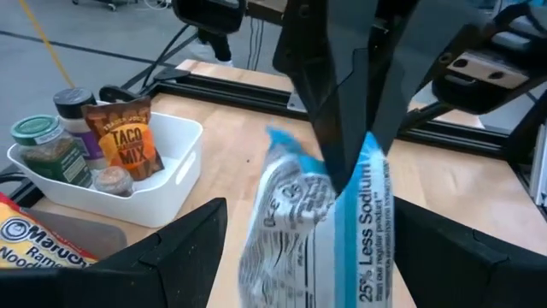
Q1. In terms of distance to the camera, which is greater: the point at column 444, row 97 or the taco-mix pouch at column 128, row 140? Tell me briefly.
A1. The taco-mix pouch at column 128, row 140 is the farther one.

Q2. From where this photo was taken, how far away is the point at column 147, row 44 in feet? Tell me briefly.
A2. It's 9.1 feet away.

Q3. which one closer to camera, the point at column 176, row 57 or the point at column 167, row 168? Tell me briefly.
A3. The point at column 167, row 168, I think.

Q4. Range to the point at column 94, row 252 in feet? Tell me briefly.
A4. Its depth is about 0.9 feet.

